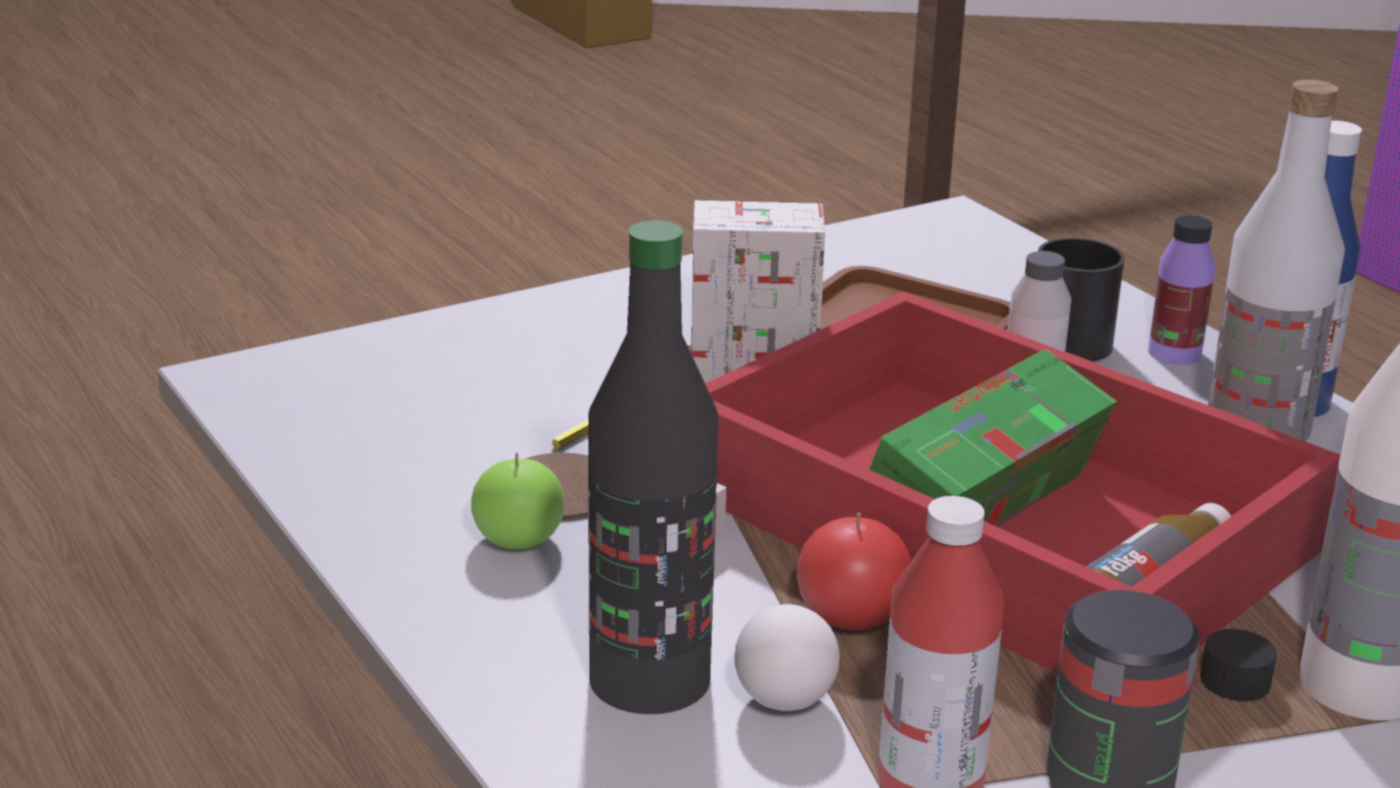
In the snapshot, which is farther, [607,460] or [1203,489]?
[1203,489]

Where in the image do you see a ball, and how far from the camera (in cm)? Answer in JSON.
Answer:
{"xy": [786, 657], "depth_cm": 118.1}

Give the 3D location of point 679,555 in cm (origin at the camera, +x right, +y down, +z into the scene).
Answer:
(-1.2, 9.4, 116.5)

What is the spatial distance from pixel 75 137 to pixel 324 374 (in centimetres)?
246.9

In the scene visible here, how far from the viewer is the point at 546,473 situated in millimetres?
1364

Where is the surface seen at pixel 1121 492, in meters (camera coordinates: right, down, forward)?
(0.308, 0.072, 1.457)

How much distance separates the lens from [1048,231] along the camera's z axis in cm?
354.1

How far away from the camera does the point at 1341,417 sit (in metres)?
1.58

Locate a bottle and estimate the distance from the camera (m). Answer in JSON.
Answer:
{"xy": [652, 498], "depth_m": 1.143}

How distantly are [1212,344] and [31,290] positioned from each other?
7.062ft

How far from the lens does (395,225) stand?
11.477 ft

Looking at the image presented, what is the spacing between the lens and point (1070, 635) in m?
1.11

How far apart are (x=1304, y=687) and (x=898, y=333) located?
46.4 cm

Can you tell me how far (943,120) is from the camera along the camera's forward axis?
3.33 metres

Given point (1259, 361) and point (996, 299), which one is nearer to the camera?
point (1259, 361)

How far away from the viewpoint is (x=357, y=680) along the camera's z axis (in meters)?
2.29

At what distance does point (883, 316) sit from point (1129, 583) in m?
0.37

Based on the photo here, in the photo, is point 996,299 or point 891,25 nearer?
point 996,299

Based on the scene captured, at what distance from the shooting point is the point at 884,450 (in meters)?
1.34
